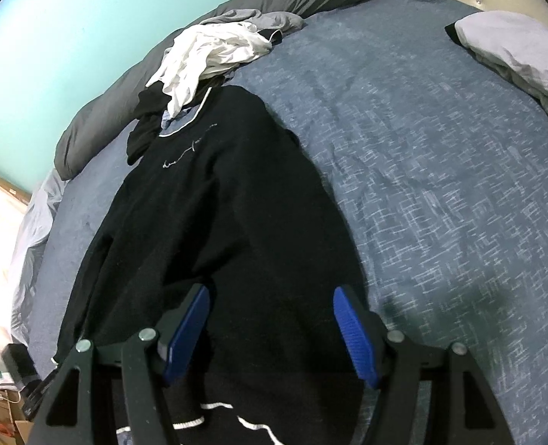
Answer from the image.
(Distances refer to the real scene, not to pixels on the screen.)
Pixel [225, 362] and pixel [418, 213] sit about 8.5 inches from each other.
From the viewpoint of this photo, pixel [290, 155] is 10.1 inches away.
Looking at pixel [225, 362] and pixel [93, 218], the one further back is pixel [93, 218].
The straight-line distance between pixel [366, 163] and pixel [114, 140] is 36.6 inches.
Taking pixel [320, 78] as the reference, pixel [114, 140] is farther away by 15.5 inches.
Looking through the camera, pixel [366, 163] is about 9.2 inches away.
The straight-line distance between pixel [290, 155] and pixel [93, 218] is 22.3 inches.
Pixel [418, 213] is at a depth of 7.1 inches.
